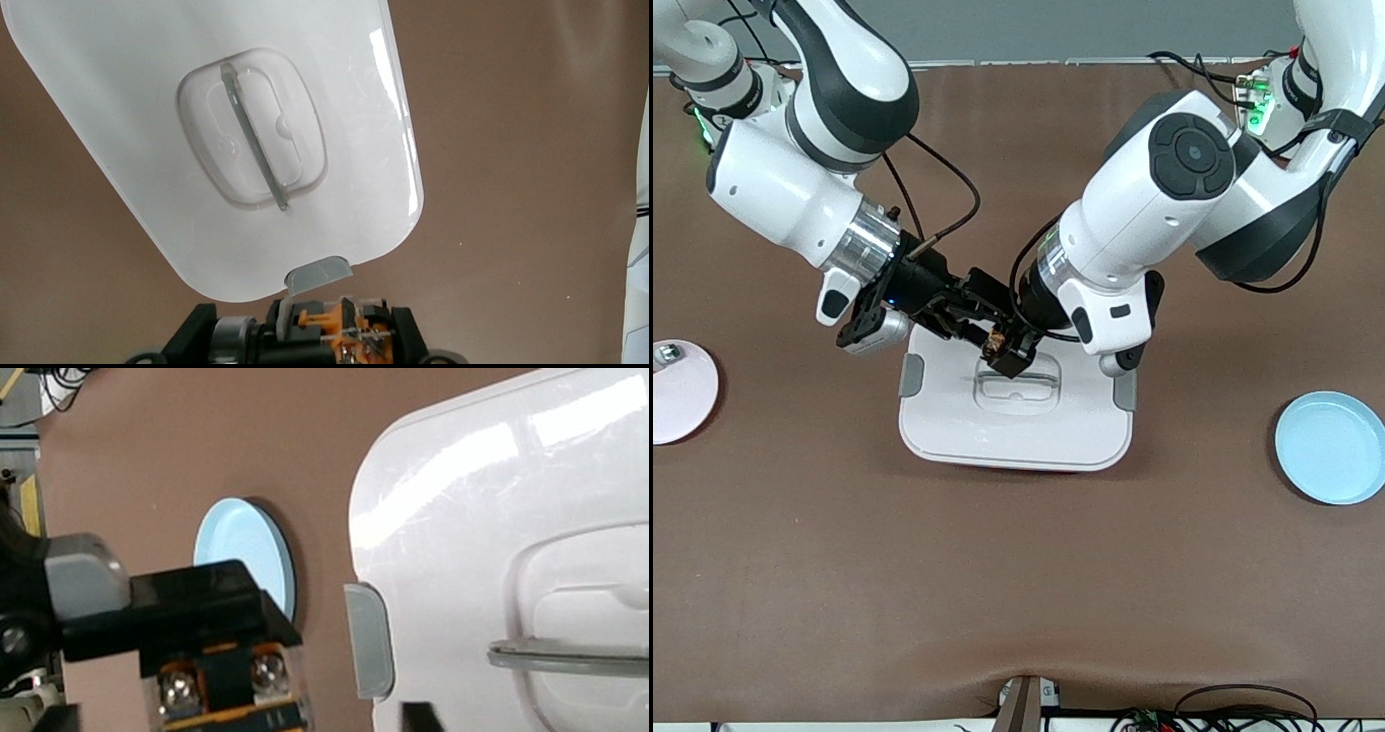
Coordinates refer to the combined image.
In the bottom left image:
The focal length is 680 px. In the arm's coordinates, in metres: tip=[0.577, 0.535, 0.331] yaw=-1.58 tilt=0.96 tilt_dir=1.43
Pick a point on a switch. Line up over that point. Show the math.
Switch: at (230, 731)
Going straight down, the gripper lands at: (617, 622)
Offset right in the picture ≈ 0.021 m (measured parallel to the ground, though from here the point appears left of the landing spot)
Offset up in the picture ≈ 0.008 m (measured parallel to the ground, though from here the point appears below the landing spot)
Picture right, in the arm's axes = (cos(yaw), sin(yaw)) = (cos(-1.58), sin(-1.58)) = (-0.009, -1.000)
Picture up, in the arm's axes = (-sin(yaw), cos(yaw)) = (1.000, -0.009)
Move = offset right × picture right + offset up × picture up = 0.021 × (-0.009, -1.000) + 0.008 × (1.000, -0.009) = (0.008, -0.021) m
New position = tip + move = (0.577, 0.535) + (0.008, -0.021) = (0.585, 0.514) m
Length of the move = √(0.008² + (-0.021)²) = 0.022 m
Lined up before the move (within 0.02 m)? 0.022 ≥ 0.02, so no
